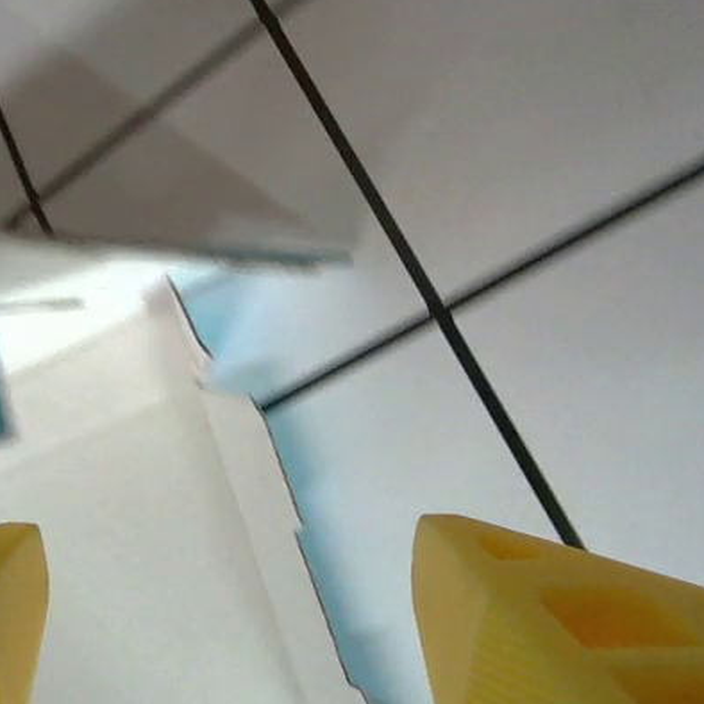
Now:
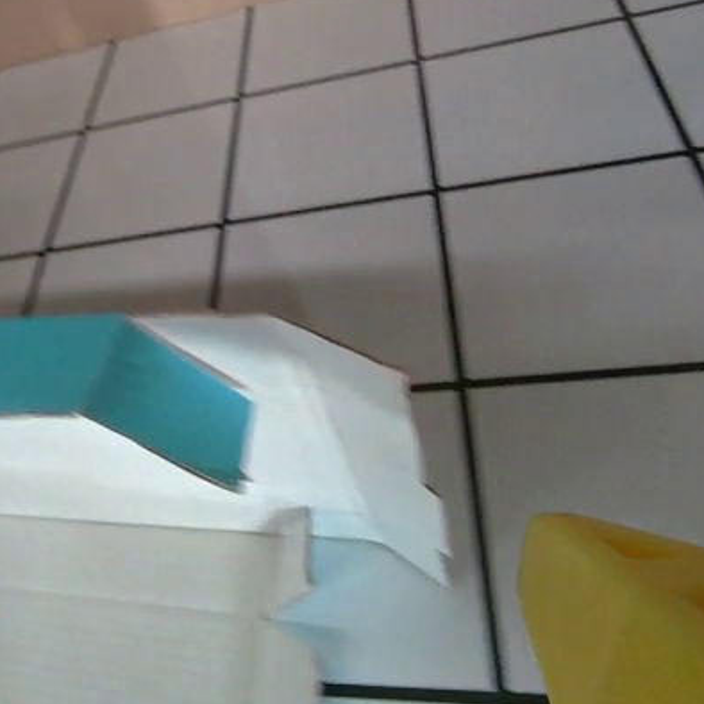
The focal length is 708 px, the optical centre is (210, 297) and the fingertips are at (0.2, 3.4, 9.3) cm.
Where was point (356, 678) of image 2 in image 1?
[290, 382]
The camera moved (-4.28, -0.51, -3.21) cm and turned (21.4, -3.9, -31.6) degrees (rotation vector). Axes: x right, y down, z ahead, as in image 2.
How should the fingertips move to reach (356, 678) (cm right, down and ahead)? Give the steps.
In image 1: (290, 382)
Lens distortion: small
With the camera's turn undone = (290, 382) rotated by (-21.4, 3.9, 31.6) degrees = (208, 715)
Parallax in x = 208 - 356 = -148 px
Pixels from centre = 208 - 210 = -2 px
Depth = (focal length · move right - pixels from centre · move ahead) / parallax = (708 · (-4.28) - (-2) · (-3.21)) / (-148) = (-3030.24 - 6.42) / (-148) = -3036.66 / (-148) = 20.5 cm
Right of the camera = (x - centre x) · depth / focal length = (356 - 210) · 20.5 / 708 = 4.2 cm
Down from the camera = (y - centre y) · depth / focal length = (678 - 297) · 20.5 / 708 = 11.0 cm
Offset = (right, down, depth) - fingertips = (4.2, 11.0, 20.5) - (0.2, 3.4, 9.3) = (4.0, 7.6, 11.2) cm
Between the fingers? no
